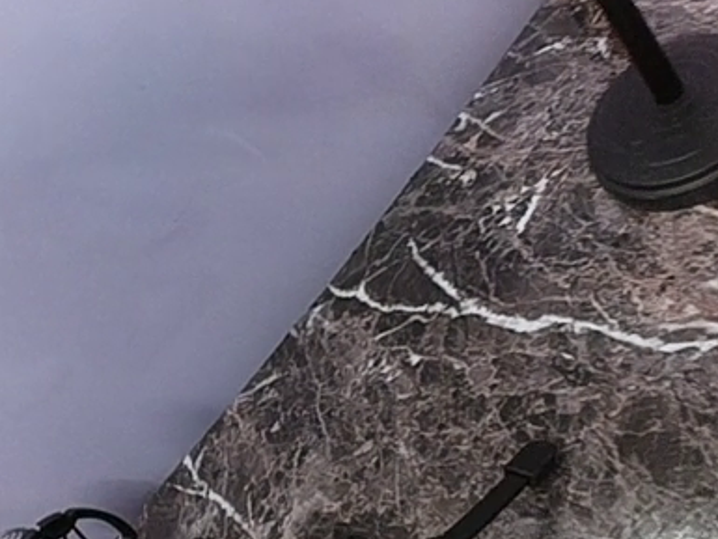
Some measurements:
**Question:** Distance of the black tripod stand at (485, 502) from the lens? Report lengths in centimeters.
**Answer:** About 22.6 cm

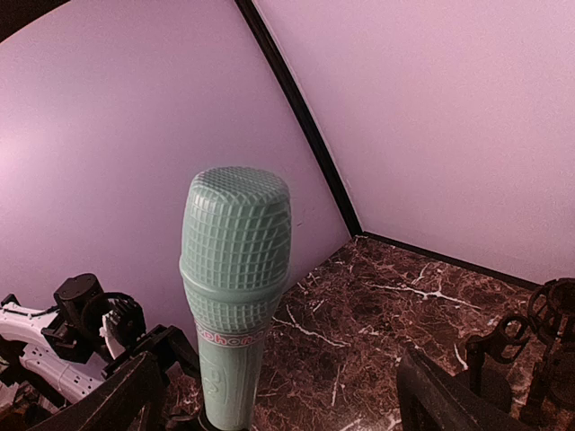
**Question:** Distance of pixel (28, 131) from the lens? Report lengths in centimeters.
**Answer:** About 51.4 cm

